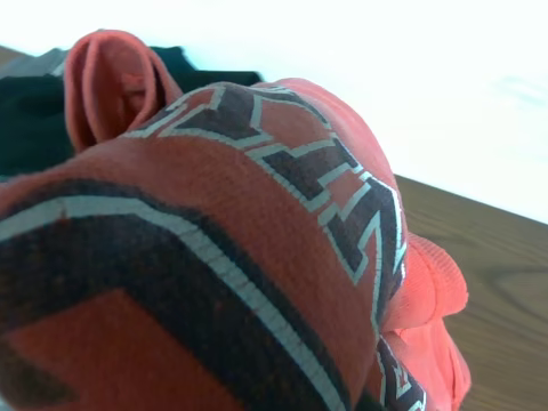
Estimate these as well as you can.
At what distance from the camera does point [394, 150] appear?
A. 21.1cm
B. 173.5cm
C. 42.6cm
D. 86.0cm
C
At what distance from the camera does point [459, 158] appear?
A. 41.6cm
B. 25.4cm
A
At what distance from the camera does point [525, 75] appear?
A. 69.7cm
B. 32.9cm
B
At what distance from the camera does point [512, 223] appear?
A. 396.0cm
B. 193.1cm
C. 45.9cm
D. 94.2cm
C
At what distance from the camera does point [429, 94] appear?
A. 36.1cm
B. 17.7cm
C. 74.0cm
A
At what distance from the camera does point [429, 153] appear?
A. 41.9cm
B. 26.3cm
A
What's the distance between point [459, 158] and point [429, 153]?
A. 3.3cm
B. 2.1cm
A
